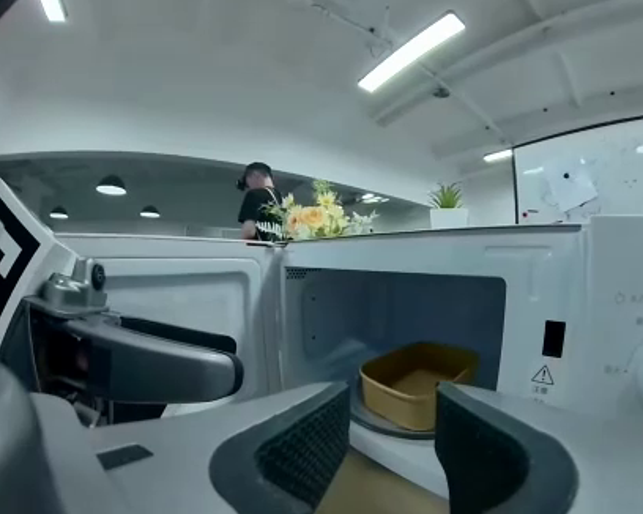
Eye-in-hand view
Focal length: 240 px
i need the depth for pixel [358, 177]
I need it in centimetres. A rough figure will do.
369 centimetres from the camera.

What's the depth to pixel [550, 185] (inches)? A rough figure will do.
Roughly 34 inches from the viewpoint.

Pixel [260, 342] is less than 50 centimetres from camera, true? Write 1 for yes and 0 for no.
1

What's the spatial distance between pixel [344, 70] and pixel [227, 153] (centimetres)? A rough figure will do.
186 centimetres

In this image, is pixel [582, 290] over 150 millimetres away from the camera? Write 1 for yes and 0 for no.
0

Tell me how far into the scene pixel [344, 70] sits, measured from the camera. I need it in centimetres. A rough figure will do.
The camera is 280 centimetres from pixel [344, 70].

